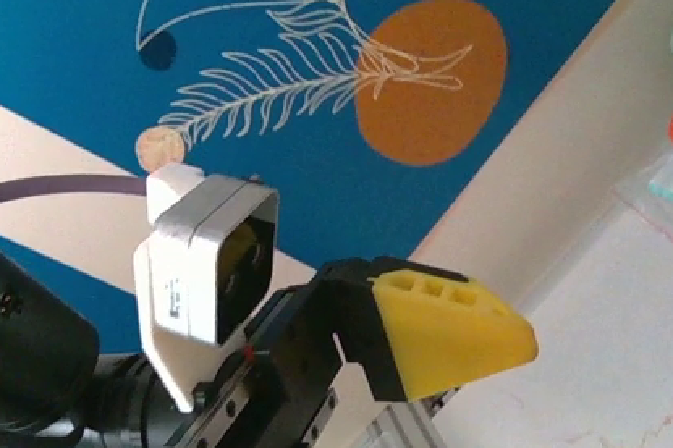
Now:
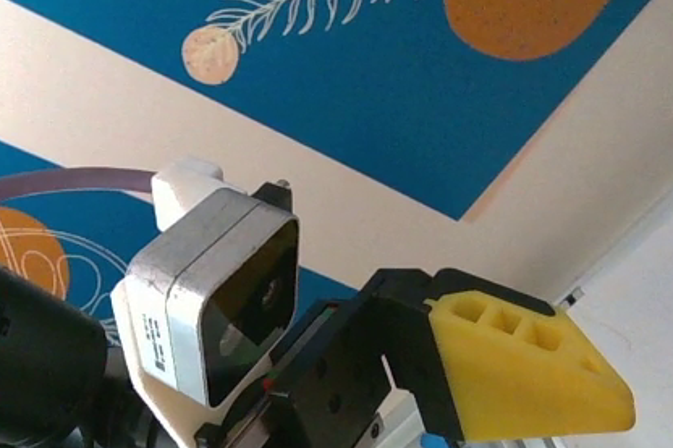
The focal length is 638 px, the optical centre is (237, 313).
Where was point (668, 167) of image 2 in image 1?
[543, 257]
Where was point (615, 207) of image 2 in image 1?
[504, 290]
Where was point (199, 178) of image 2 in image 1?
moved
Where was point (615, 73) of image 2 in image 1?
[495, 179]
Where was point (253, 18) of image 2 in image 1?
[198, 122]
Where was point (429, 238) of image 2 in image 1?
hidden
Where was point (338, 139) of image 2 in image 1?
hidden
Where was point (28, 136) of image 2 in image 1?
out of view
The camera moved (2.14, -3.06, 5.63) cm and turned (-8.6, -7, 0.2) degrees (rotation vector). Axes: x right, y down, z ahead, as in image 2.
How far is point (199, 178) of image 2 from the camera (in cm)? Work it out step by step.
Same point in image 1: it moved, so can't triangulate
Estimated depth ~ 18.0 cm
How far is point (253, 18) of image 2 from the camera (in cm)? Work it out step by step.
Same point in image 1: (198, 122)
Lens distortion: small
Without the rotation = (198, 122) rotated by (8.6, 7, -0.2) degrees = (275, 12)
Parallax in x = 275 - 253 = 22 px
Pixels from centre = 275 - 237 = 38 px
Depth = (focal length * move right - pixels from centre * move ahead) / parallax = (638 * 2.14 - 38 * 5.63) / 22 = (1365.32 - 213.94) / 22 = 1151.38 / 22 = 52.3 cm
